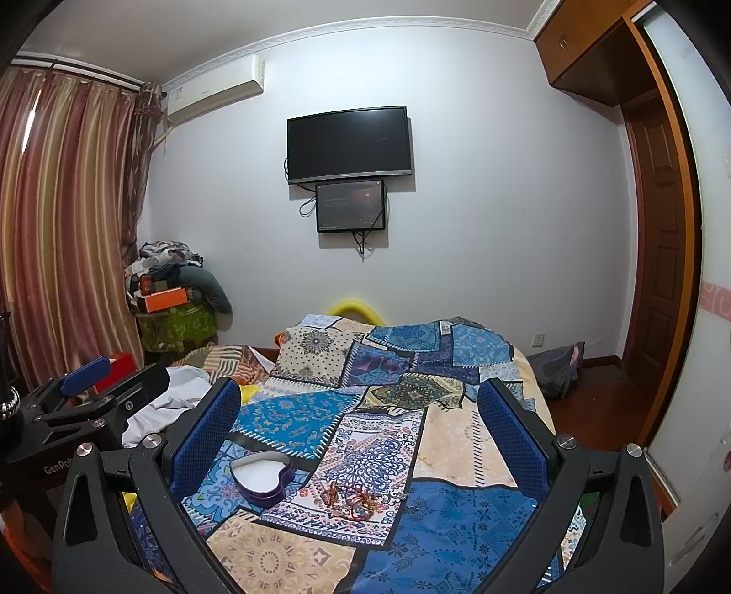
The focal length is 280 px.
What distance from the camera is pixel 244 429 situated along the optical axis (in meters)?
0.475

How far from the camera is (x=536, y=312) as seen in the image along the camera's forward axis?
157.3 cm

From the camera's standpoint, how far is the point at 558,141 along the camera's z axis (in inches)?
49.86

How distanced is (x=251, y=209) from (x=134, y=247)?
3.618 feet

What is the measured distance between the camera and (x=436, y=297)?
65.41 inches

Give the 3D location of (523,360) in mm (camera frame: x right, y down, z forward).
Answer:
(539, 188, 780)

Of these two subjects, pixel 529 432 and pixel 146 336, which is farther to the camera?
pixel 146 336

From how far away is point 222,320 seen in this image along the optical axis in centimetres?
193.9

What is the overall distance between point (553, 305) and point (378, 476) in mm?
1762

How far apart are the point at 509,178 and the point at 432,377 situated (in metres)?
1.383

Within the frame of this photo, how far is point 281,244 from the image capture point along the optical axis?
1.736 metres

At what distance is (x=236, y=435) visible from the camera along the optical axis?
461mm

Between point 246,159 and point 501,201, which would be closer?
point 501,201

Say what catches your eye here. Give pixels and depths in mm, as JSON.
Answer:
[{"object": "box", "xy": [262, 475], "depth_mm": 355}, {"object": "bedspread", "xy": [457, 439], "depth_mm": 424}]

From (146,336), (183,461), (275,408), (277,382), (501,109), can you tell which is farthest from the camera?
(146,336)

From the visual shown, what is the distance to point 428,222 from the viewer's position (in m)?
1.561

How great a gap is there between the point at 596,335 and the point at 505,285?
93.1 cm

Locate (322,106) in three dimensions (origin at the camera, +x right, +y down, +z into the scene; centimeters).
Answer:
(-21.5, -124.6, 148.0)
